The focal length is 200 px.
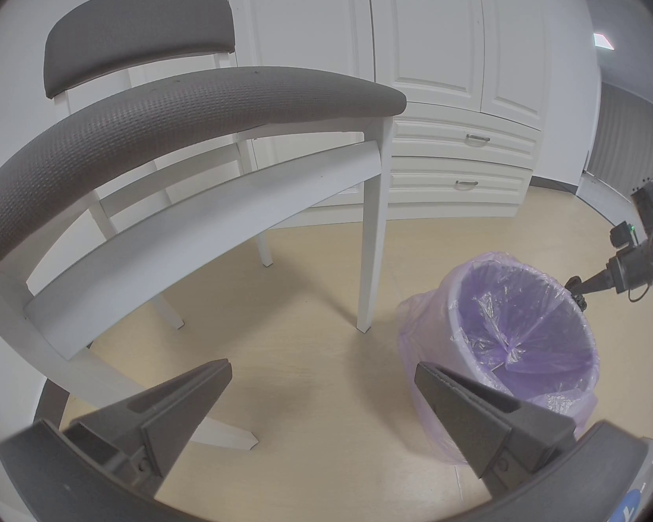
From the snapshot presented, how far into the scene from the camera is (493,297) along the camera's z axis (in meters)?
0.254

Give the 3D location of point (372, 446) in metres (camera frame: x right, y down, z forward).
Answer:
(0.080, 0.312, 0.264)

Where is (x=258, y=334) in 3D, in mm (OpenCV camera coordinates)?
(-161, 174, 450)

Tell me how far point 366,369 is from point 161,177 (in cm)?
56.9

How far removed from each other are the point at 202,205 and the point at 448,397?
145 mm

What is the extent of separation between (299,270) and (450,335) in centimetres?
49.0

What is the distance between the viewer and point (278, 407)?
1.067 feet

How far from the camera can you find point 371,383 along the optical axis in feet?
1.162

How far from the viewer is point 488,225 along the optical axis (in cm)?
75.7

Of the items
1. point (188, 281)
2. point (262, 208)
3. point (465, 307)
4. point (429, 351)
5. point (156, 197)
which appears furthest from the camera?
point (156, 197)

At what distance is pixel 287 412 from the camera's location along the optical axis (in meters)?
0.317

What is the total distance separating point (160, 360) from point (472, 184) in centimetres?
119.6

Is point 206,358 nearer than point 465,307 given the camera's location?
No

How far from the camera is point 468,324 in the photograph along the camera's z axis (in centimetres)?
26.3

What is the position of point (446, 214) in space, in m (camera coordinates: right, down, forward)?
(0.523, -0.204, 0.808)

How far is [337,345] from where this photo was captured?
0.423 meters

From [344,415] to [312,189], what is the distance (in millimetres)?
370

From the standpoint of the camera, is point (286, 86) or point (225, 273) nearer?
point (286, 86)

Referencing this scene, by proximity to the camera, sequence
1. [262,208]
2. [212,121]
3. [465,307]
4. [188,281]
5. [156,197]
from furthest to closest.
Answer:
[156,197]
[188,281]
[465,307]
[262,208]
[212,121]

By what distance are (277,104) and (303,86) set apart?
2.2 cm

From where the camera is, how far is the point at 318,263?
642 millimetres

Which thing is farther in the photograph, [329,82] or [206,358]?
[206,358]

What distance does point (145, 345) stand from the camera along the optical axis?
416mm
